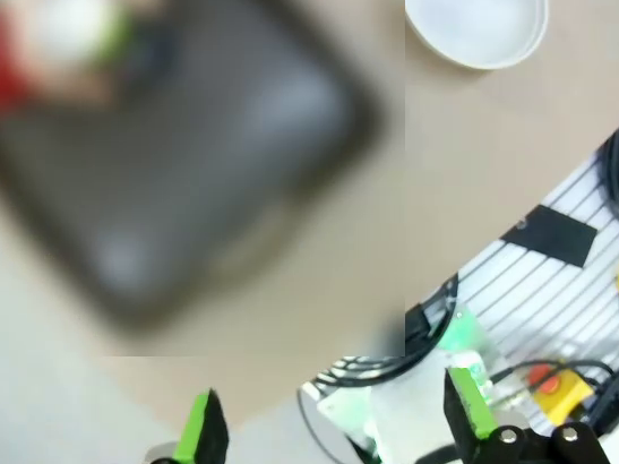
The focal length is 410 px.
From where the camera stands, is the point at (412, 424) or the point at (26, 186) closer?
A) the point at (412, 424)
B) the point at (26, 186)
Answer: B)
From where the camera stands, is the point at (119, 93) or the point at (478, 461) closer?
A) the point at (478, 461)
B) the point at (119, 93)
Answer: A)
From where the camera stands, is the point at (608, 286) or the point at (35, 147) closer?
A) the point at (35, 147)
B) the point at (608, 286)
Answer: A)
In this picture, how far from the camera is the point at (231, 317)?
A) 85 centimetres
B) 21 centimetres
C) 53 centimetres
D) 33 centimetres
Answer: D)
